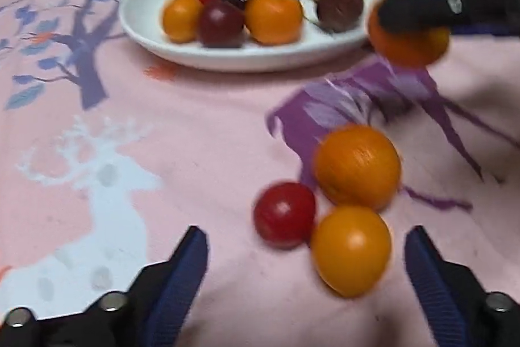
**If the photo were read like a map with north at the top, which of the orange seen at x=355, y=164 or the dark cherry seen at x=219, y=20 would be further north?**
the dark cherry

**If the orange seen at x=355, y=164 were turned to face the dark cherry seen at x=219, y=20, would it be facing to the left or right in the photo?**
left

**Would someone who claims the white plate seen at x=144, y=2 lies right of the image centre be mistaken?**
yes

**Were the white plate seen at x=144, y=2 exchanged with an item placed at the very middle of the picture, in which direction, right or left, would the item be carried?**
left

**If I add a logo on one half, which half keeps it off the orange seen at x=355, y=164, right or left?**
left

